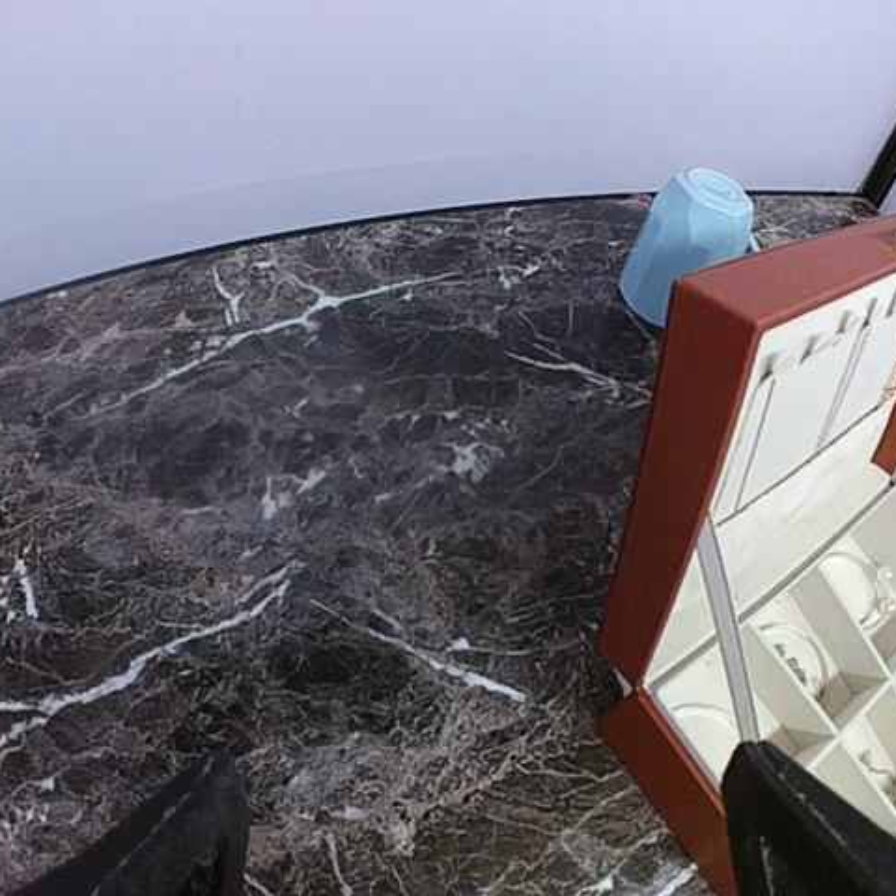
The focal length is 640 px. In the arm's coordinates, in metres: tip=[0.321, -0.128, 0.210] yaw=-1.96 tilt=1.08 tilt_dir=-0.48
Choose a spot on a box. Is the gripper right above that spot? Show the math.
Box: pixel (839, 639)
Where the gripper would land: (413, 842)
Offset right in the picture ≈ 0.235 m
Offset up in the picture ≈ 0.090 m
Picture right, in the arm's axes = (cos(yaw), sin(yaw)) = (cos(-1.96), sin(-1.96)) = (-0.379, -0.925)
Picture up, in the arm's axes = (-sin(yaw), cos(yaw)) = (0.925, -0.379)
Move = offset right × picture right + offset up × picture up = 0.235 × (-0.379, -0.925) + 0.090 × (0.925, -0.379) = (-0.006, -0.251) m
New position = tip + move = (0.321, -0.128) + (-0.006, -0.251) = (0.315, -0.379) m
Length of the move = √((-0.006)² + (-0.251)²) = 0.251 m
Lined up (within 0.02 m)? 0.251 ≥ 0.02, so no
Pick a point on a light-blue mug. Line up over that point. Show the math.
Light-blue mug: pixel (699, 223)
Where the gripper would land: (413, 842)
Offset right in the picture ≈ 0.172 m
Offset up in the picture ≈ 0.354 m
Picture right, in the arm's axes = (cos(yaw), sin(yaw)) = (cos(-1.96), sin(-1.96)) = (-0.379, -0.925)
Picture up, in the arm's axes = (-sin(yaw), cos(yaw)) = (0.925, -0.379)
Move = offset right × picture right + offset up × picture up = 0.172 × (-0.379, -0.925) + 0.354 × (0.925, -0.379) = (0.262, -0.293) m
New position = tip + move = (0.321, -0.128) + (0.262, -0.293) = (0.583, -0.421) m
Length of the move = √(0.262² + (-0.293)²) = 0.393 m
Already lined up (within 0.02 m)? 0.393 ≥ 0.02, so no
